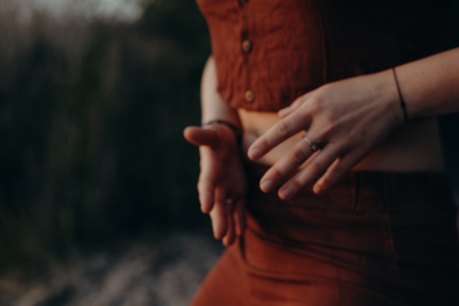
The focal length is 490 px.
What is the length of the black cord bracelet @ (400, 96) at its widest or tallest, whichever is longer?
5.6 cm
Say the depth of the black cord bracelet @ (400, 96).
50.3 cm
